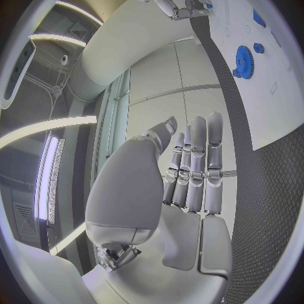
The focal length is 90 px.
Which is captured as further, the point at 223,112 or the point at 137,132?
the point at 137,132

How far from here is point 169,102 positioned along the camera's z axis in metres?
1.130

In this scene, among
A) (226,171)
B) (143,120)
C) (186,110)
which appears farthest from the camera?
(143,120)

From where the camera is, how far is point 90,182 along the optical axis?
148.2 centimetres

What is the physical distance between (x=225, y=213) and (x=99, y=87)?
260.0 cm

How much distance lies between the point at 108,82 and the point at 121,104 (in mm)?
507

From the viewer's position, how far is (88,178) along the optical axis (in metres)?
1.527

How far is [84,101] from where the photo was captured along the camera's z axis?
5.197ft

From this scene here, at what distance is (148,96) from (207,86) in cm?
87.8

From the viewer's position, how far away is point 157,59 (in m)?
1.318

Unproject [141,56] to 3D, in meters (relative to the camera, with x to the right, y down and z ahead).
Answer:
(-0.166, -1.140, 1.022)

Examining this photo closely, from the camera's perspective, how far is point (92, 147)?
1.570 meters

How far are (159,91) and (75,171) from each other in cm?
205.4

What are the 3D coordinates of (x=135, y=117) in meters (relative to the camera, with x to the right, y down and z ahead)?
(-0.264, -0.434, 1.353)

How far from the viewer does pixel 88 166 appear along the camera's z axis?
1.582 meters

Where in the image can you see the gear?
[244, 60]

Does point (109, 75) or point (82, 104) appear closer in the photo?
point (109, 75)

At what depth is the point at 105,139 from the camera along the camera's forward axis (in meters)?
1.776
